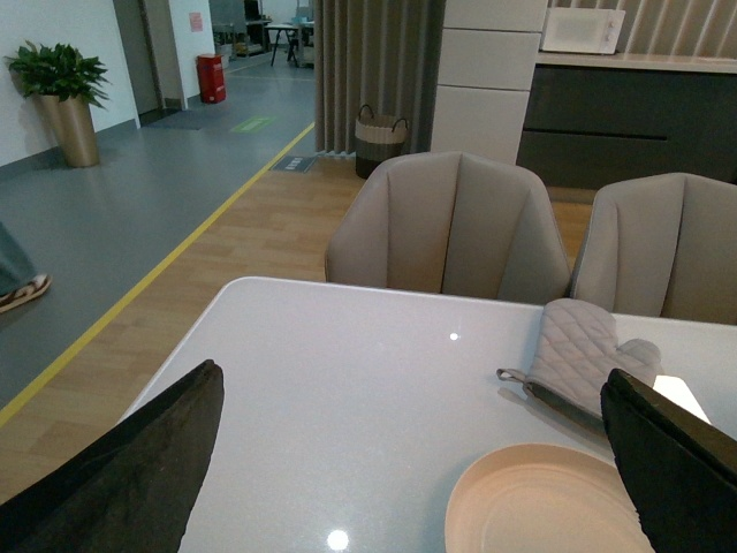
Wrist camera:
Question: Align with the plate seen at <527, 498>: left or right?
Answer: right

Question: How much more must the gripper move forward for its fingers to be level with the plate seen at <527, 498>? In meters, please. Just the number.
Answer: 0.207

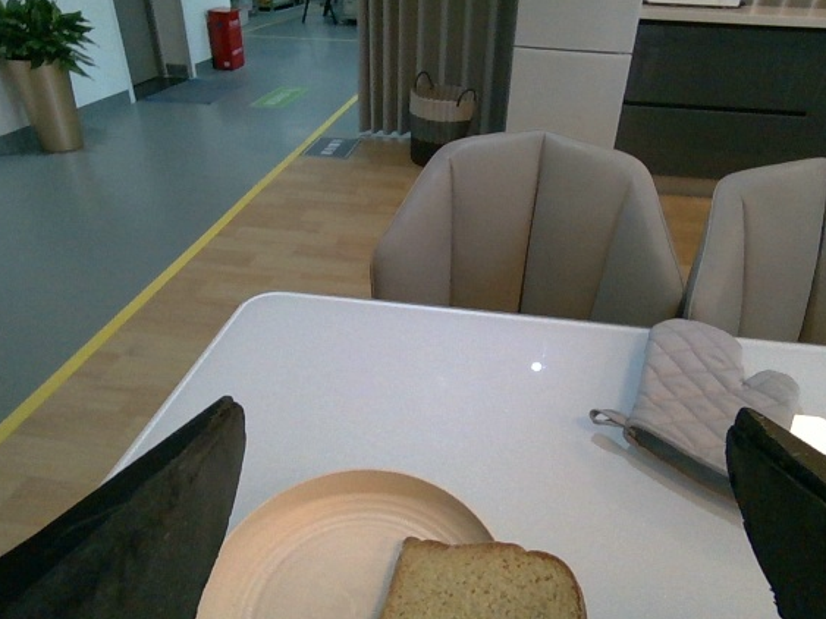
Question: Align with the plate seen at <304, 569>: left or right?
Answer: left

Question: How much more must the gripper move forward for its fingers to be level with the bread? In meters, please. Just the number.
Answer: 0.163

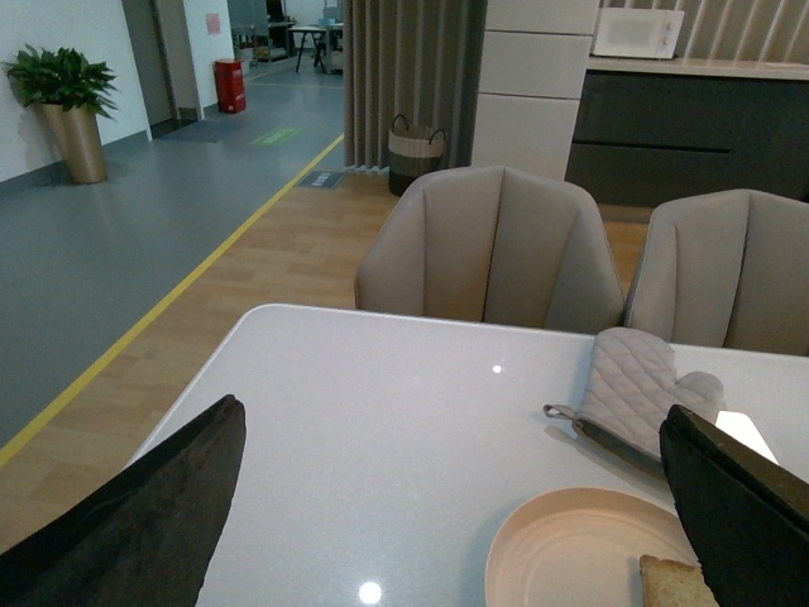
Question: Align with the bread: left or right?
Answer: right

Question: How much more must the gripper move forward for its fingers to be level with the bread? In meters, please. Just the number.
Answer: 0.166

